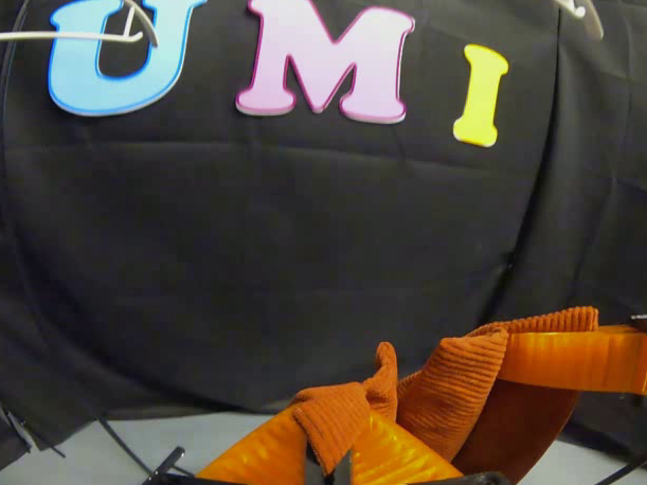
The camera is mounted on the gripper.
**Question:** Which of these is closer to the viewer: the point at (609, 146) or the point at (174, 222)?
**Answer:** The point at (174, 222)

**Question:** Estimate how far the point at (446, 131) lies from the point at (399, 293) in the physical scene. A rough figure will do.
**Answer:** 19 in

**Question:** Please tell me the depth of the point at (276, 309) as seen from the camera. A rough figure will do.
**Answer:** 29 in

**Question:** Estimate the real-world distance between the point at (276, 309) and the point at (135, 233). A rough figure will do.
**Answer:** 14 in

